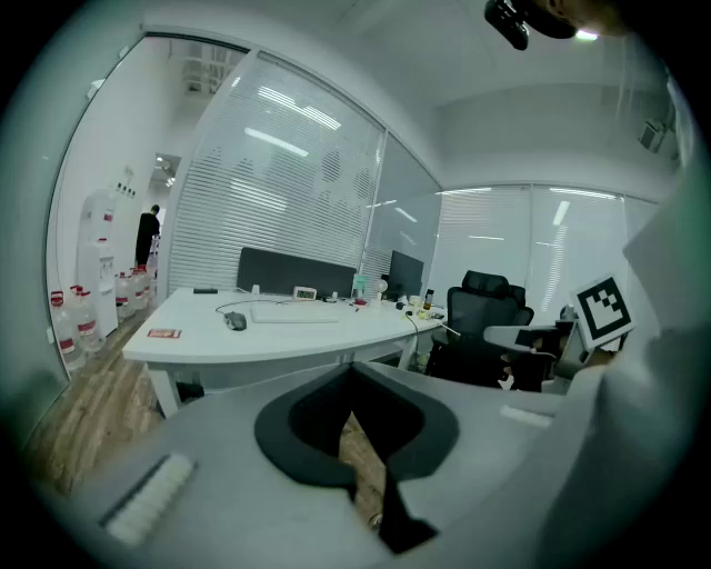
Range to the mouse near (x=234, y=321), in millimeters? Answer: 438
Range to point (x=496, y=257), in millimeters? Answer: 1669
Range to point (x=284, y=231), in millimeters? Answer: 947
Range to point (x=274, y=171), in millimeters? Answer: 833
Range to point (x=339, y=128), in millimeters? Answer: 1018
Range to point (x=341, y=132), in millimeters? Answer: 1038
